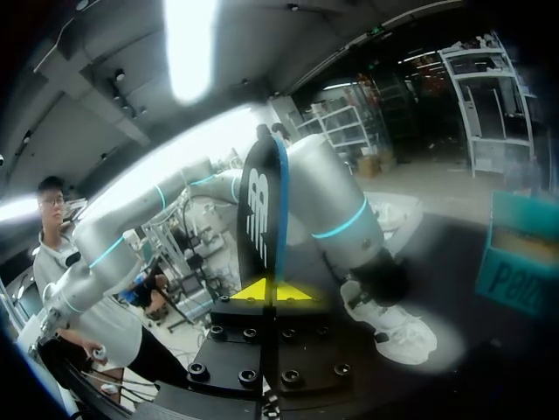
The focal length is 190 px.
- how about the surface at x=375, y=191, is it farther than 400 cm from the camera
- No
- how about the surface at x=164, y=150, is it farther than 300 cm from the camera
- Yes
- how about the surface at x=203, y=113, is it farther than 200 cm from the camera
- Yes
- how about the shoe located at x=395, y=331, is it farther than 19 cm from the camera
- Yes
